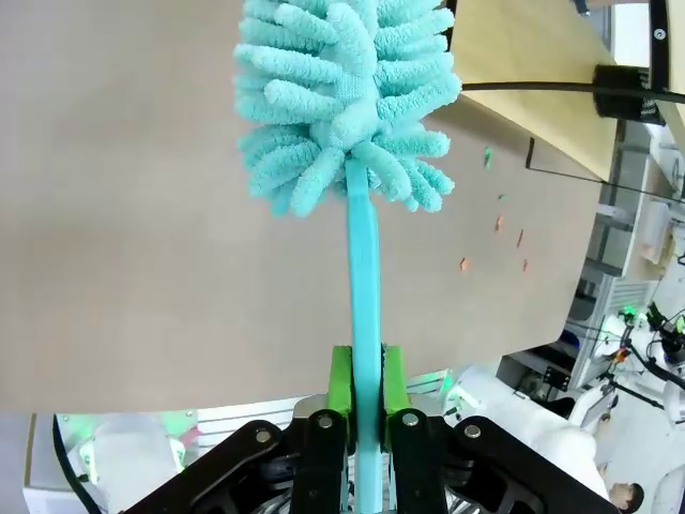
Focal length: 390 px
**Between the surface at 573,347 and the handle at 364,289, how far is it? Use metres.**
roughly 2.509 metres

**Can you tell how far the handle at 364,289 is from the camera? Use metres.**
roughly 0.125 metres

**Check if the surface at 619,373 is closer to camera than the surface at 406,342. Answer yes or no.**
no

**How distant is the surface at 406,342 from the surface at 544,25? Use metres.**
roughly 0.479 metres

**How far is the surface at 271,339 from where the picture was taken? Use metres.**
roughly 0.458 metres

**Tell me the distance from the viewpoint to the surface at 573,347. Use metres.**
roughly 2.110 metres

